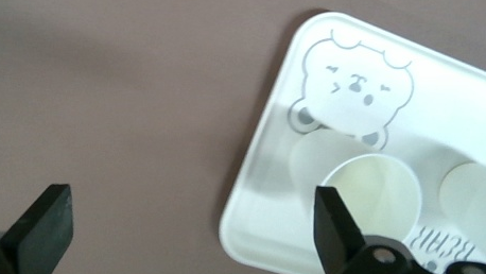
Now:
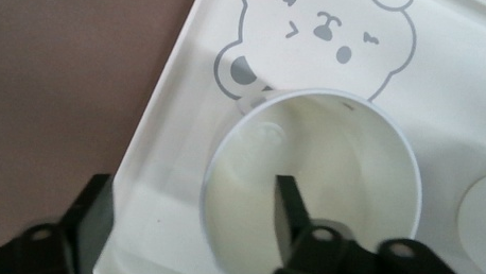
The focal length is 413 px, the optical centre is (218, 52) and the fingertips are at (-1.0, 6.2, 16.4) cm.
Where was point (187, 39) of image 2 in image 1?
[271, 101]
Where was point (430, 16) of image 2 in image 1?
[422, 70]
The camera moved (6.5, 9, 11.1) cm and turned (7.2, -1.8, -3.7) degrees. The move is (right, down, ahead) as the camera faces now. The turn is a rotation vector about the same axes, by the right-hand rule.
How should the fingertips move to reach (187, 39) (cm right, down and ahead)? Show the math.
Same point in image 1: (271, 101)
Lens distortion: small
With the camera's turn undone = (271, 101) rotated by (-7.2, 1.8, 3.7) degrees = (281, 159)
Parallax in y = 159 - 39 = 120 px
Pixels from centre = 159 - 52 = 107 px
Depth = (focal length · move down - pixels from centre · move ahead) / parallax = (413 · 9 - 107 · 11.1) / 120 = (3717 - 1187.7) / 120 = 2529.3 / 120 = 21.1 cm
Right of the camera = (x - centre x) · depth / focal length = (187 - 218) · 21.1 / 413 = -1.6 cm
Down from the camera = (y - centre y) · depth / focal length = (39 - 52) · 21.1 / 413 = -0.7 cm
From the fingertips = (right, down, depth) - fingertips = (-1.6, -0.7, 21.1) - (-1.0, 6.2, 16.4) = (-0.6, -6.9, 4.7) cm
Between the fingers? no
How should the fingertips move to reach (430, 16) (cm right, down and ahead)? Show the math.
Same point in image 1: (422, 70)
Lens distortion: small
With the camera's turn undone = (422, 70) rotated by (-7.2, 1.8, 3.7) degrees = (438, 137)
Parallax in y = 137 - 16 = 121 px
Pixels from centre = 137 - 52 = 85 px
Depth = (focal length · move down - pixels from centre · move ahead) / parallax = (413 · 9 - 85 · 11.1) / 121 = (3717 - 943.5) / 121 = 2773.5 / 121 = 22.9 cm
Right of the camera = (x - centre x) · depth / focal length = (430 - 218) · 22.9 / 413 = 11.8 cm
Down from the camera = (y - centre y) · depth / focal length = (16 - 52) · 22.9 / 413 = -2.0 cm
From the fingertips = (right, down, depth) - fingertips = (11.8, -2.0, 22.9) - (-1.0, 6.2, 16.4) = (12.8, -8.2, 6.5) cm
Between the fingers? no
